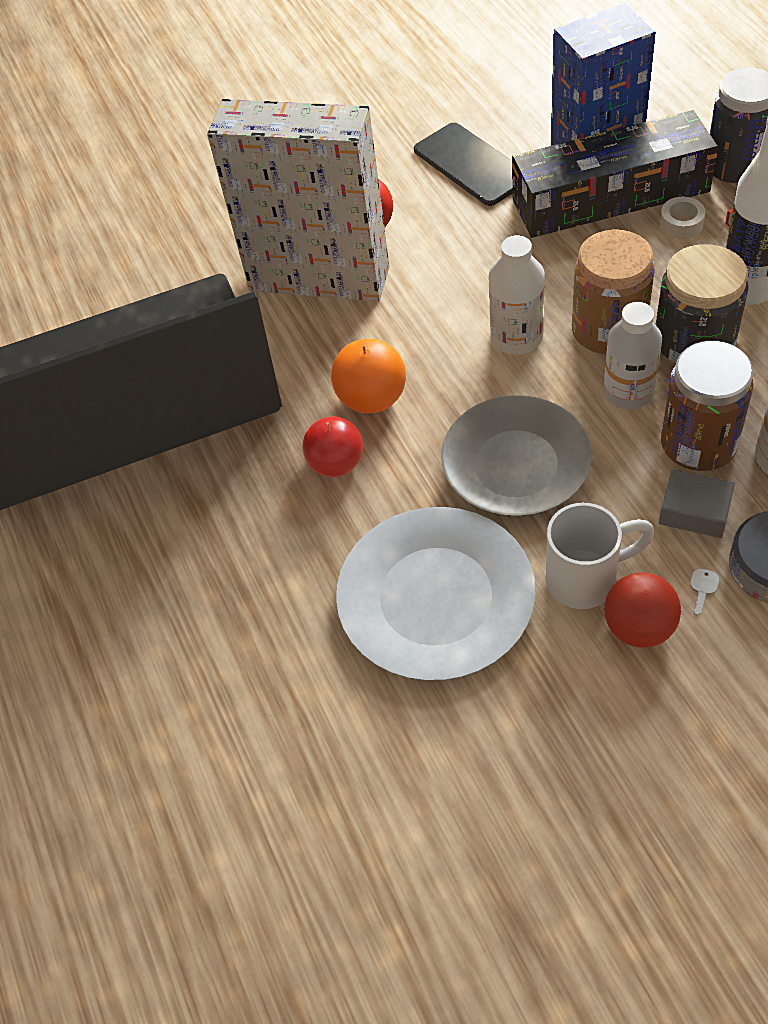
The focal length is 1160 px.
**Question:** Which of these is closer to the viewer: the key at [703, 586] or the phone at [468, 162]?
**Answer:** The key is nearer the lens.

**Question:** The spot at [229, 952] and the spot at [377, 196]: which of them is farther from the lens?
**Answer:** That would be the spot at [377, 196].

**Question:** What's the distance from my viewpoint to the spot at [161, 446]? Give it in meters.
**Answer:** Maybe 1.218 meters.

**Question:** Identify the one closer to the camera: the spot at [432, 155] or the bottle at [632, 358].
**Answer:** The bottle at [632, 358] is the nearer one.

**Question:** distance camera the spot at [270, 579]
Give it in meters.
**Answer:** Approximately 1.130 meters.

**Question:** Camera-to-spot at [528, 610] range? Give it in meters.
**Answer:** The spot at [528, 610] sits about 1.067 meters away.

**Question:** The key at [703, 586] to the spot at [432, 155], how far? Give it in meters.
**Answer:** About 0.670 meters apart.

